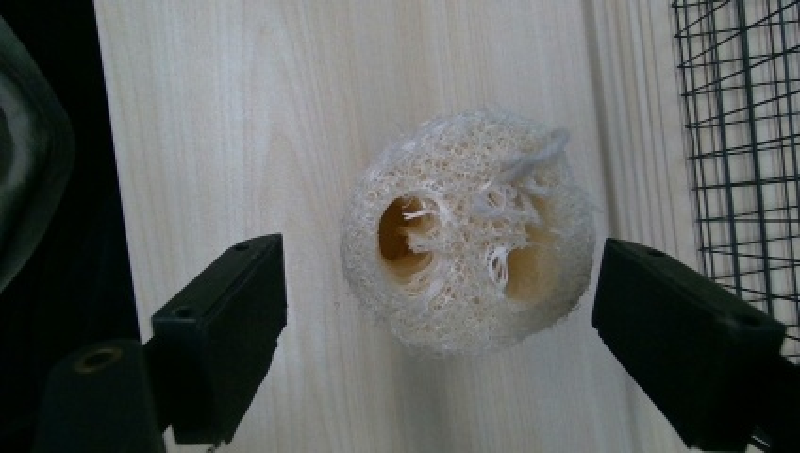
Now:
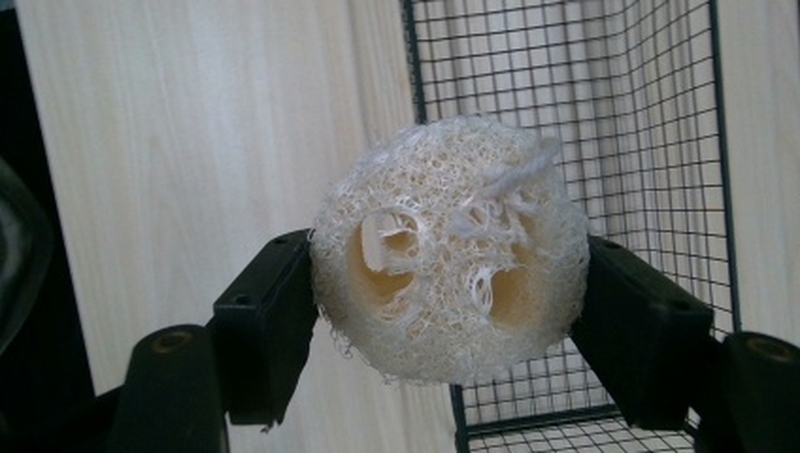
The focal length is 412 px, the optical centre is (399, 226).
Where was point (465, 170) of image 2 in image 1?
moved
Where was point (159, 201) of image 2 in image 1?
[257, 31]
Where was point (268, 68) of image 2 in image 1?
out of view
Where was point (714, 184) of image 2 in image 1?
out of view
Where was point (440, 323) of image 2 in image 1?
moved
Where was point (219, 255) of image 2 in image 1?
[348, 119]
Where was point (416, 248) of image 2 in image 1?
moved
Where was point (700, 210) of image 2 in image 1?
out of view
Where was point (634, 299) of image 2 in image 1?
on the gripper
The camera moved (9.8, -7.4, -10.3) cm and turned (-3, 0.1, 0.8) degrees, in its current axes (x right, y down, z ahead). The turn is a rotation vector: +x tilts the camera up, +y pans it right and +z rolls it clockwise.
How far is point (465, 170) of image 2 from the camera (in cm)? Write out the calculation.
Match in image 1: it moved, so can't triangulate
Depth: about 7.0 cm
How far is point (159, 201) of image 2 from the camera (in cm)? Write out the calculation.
Match in image 1: (257, 31)
Lens distortion: small
With the camera's turn undone = (257, 31) rotated by (3, -0.1, -0.8) degrees = (249, 6)
Disparity in y = 6 - 201 = -195 px
Pixels from centre = 6 - 226 = -220 px
Depth = (focal length * move down - pixels from centre * move ahead) / disparity = (412 * (-7.4) - (-220) * (-10.3)) / (-195) = (-3048.8 - 2266) / (-195) = -5314.8 / (-195) = 27.3 cm
